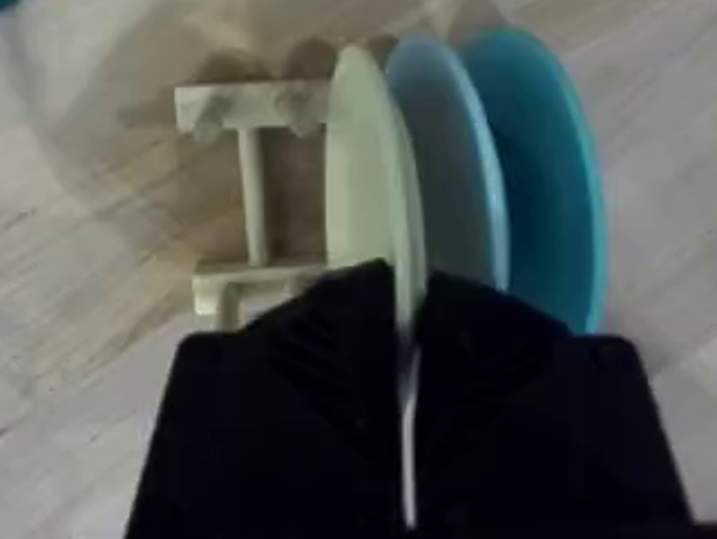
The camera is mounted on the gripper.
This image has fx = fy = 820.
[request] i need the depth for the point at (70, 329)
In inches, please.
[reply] about 12.3 inches
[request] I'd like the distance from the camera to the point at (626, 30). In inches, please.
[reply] about 12.1 inches
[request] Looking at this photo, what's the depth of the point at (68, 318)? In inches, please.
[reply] about 12.3 inches
